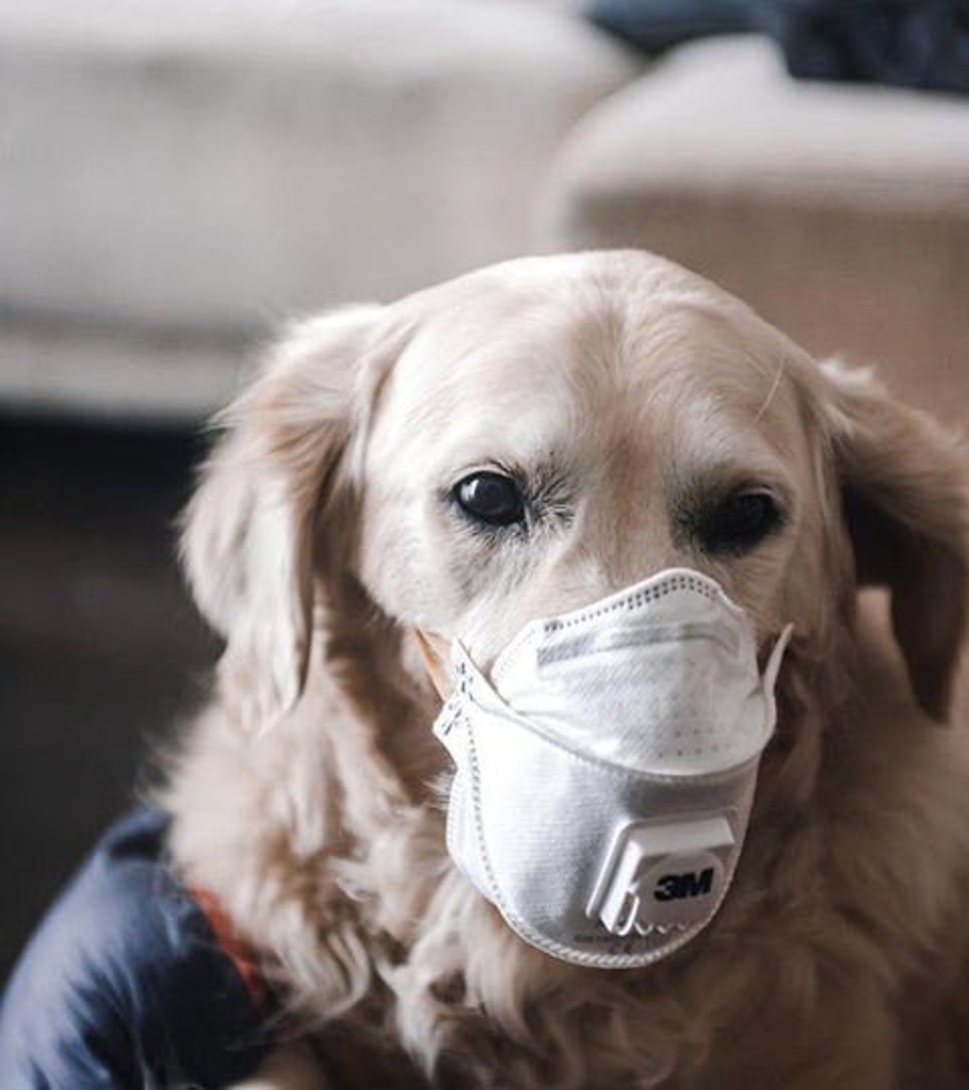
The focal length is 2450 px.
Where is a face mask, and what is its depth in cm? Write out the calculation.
Position in the image: (612, 768)
Edge pixels: (544, 949), (685, 570)
Size in pixels = sqrt((685 - 544)^2 + (949 - 570)^2) = 404 px
True size ≈ 13.5 cm
Depth = focal length * true size / size in pixels = 2450 * 13.5 / 404 = 81.9 cm
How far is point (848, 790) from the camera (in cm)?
97.1
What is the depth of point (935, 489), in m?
0.955
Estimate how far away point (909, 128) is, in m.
1.190
